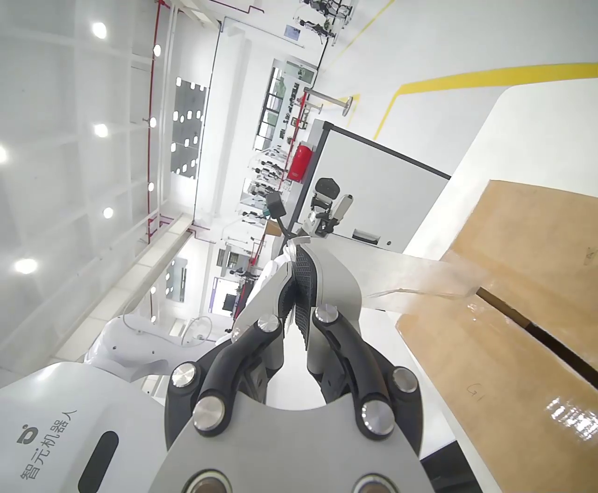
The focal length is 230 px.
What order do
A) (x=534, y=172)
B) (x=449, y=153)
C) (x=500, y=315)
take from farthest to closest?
(x=449, y=153) > (x=534, y=172) > (x=500, y=315)

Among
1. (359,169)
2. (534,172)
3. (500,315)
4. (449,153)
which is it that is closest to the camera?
(500,315)

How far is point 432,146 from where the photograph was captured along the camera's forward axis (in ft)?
4.75

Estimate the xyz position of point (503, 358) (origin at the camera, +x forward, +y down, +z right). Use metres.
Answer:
(0.211, 0.106, 0.203)

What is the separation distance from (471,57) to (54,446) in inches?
87.23

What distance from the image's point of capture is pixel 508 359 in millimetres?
207

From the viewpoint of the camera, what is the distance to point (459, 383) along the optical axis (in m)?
0.25

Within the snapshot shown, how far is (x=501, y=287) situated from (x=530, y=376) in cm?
8.5

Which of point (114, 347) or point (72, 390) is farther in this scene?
point (114, 347)

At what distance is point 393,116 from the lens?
6.645 ft

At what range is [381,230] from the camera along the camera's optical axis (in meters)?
0.91

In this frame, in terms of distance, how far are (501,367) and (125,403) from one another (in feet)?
1.45

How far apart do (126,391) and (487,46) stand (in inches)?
83.50

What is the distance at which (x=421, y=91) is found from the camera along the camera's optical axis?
169.7 cm

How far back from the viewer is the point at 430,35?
1768mm

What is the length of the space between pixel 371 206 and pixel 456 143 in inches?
34.94

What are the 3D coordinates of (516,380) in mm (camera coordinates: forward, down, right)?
(197, 121, 203)

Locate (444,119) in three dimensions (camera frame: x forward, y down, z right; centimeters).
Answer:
(139.1, -82.1, 96.1)

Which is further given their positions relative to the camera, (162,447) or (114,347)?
(114,347)

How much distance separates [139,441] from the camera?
272 mm

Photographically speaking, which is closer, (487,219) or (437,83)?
(487,219)

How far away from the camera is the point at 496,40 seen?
3.696ft

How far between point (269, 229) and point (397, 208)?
0.54m
